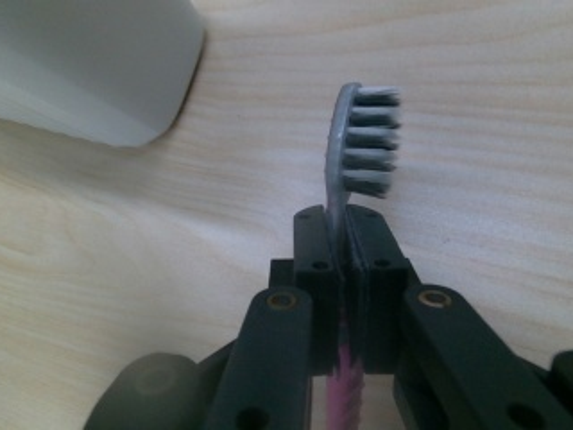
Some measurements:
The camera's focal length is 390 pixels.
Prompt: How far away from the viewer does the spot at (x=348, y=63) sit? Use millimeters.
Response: Around 151 millimeters.

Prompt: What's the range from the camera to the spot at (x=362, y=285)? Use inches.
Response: Around 3.0 inches.

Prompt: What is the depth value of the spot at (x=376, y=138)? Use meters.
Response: Around 0.090 meters.

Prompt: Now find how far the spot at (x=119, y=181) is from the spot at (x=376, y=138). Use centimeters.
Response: Around 12.3 centimeters.

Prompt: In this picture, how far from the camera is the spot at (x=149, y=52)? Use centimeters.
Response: Around 13.8 centimeters.

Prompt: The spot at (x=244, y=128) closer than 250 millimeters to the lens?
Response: Yes.

